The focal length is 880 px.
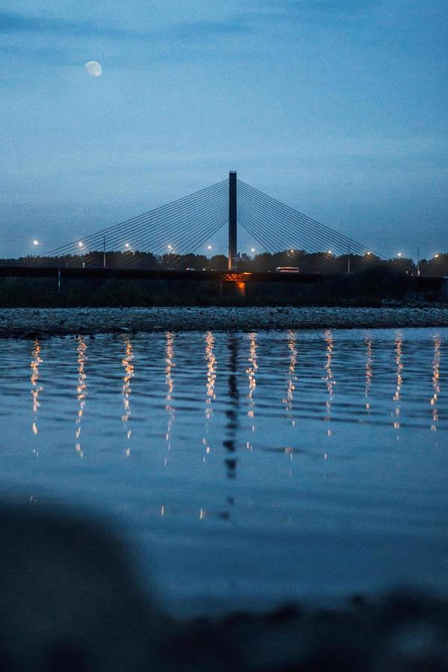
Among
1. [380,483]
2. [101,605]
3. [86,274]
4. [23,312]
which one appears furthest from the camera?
[86,274]

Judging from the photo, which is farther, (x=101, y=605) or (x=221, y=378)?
(x=221, y=378)

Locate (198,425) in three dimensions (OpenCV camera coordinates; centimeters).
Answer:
(-26, 89, 884)

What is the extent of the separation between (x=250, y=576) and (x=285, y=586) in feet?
0.66

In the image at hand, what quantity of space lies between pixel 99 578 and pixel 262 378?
10115mm

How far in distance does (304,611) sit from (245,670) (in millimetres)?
593

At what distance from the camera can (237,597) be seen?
375 cm

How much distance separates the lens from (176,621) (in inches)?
137

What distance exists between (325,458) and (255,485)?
1.14 metres

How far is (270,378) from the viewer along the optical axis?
1412 centimetres

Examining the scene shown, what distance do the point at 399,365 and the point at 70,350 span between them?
26.0 ft

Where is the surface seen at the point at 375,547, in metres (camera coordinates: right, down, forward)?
(0.77, 1.07, 4.48)

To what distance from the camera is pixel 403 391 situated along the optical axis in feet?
40.0

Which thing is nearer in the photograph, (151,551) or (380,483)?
(151,551)

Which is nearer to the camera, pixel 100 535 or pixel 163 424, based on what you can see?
pixel 100 535

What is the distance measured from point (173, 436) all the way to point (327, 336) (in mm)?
22894

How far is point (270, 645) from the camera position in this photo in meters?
3.26

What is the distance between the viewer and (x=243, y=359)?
18491 mm

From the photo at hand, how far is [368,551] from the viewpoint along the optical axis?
14.5 ft

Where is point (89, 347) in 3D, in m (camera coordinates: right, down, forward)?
(-3.38, 0.30, 22.24)

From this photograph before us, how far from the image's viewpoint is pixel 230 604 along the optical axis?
3655mm

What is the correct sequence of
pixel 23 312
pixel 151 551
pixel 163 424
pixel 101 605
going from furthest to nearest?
pixel 23 312 → pixel 163 424 → pixel 151 551 → pixel 101 605

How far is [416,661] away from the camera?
312 centimetres
